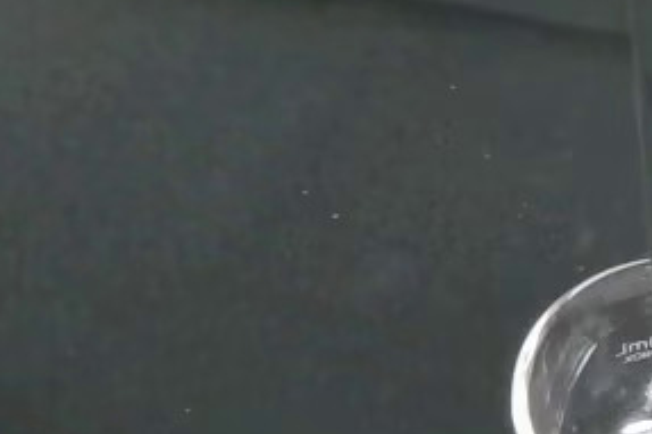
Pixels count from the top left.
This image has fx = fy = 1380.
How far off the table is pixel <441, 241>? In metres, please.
around 0.00 m
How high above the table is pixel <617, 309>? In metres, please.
around 0.09 m
